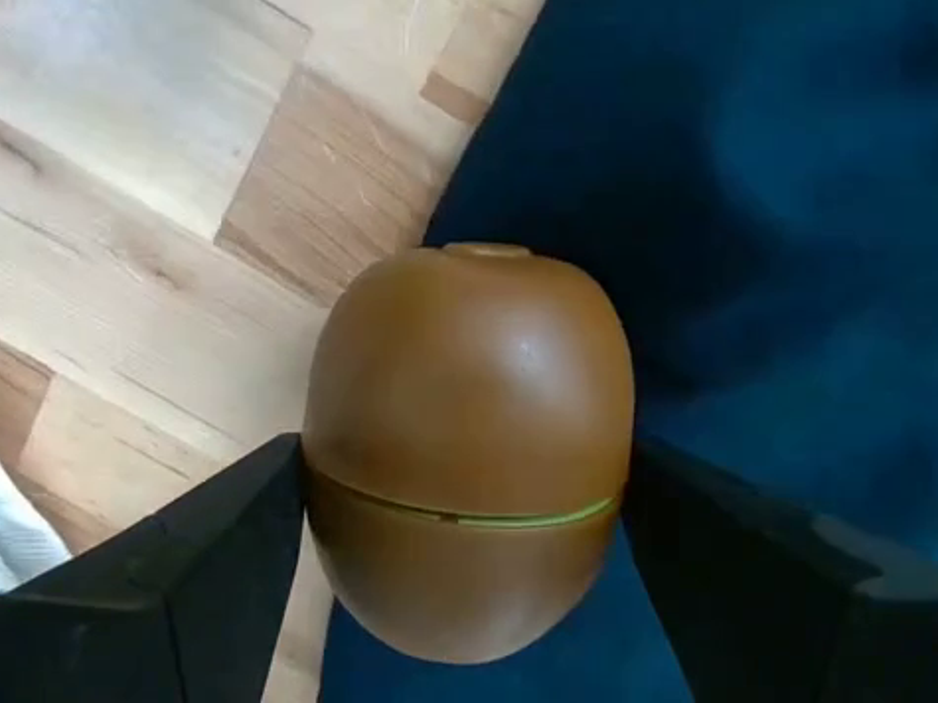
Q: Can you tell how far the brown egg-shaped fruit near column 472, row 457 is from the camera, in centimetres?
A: It's 8.4 centimetres away.
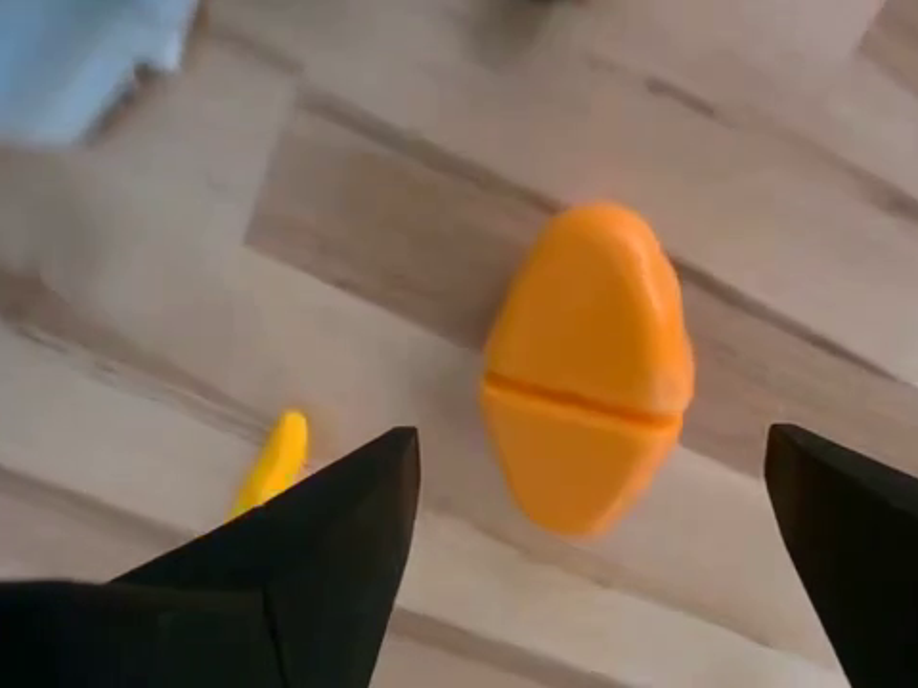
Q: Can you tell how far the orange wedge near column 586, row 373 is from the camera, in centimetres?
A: It's 12.2 centimetres away.
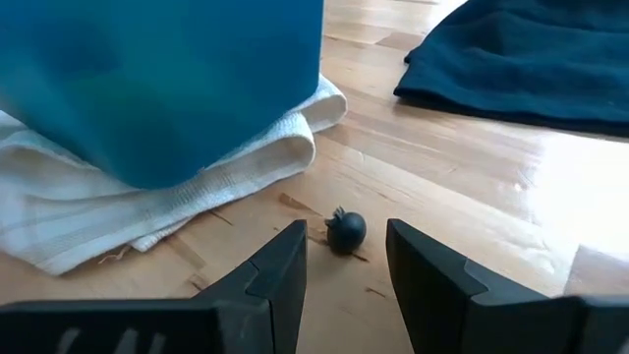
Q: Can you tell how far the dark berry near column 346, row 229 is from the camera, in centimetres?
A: It's 11.5 centimetres away.
